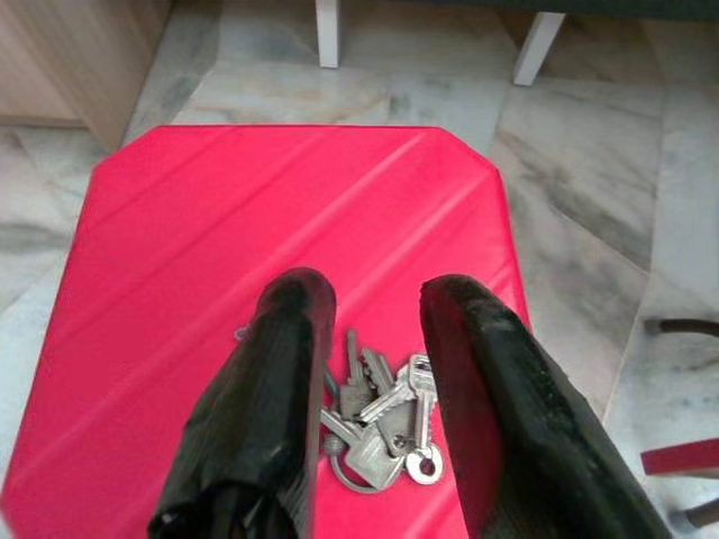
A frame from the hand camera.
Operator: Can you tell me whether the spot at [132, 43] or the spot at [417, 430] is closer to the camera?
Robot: spot at [417, 430]
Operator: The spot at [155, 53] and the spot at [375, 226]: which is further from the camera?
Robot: spot at [155, 53]
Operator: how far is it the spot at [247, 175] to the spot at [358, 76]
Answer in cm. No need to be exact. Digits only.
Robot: 75
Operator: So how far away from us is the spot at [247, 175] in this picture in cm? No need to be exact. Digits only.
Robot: 30
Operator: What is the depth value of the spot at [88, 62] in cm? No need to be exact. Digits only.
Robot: 75
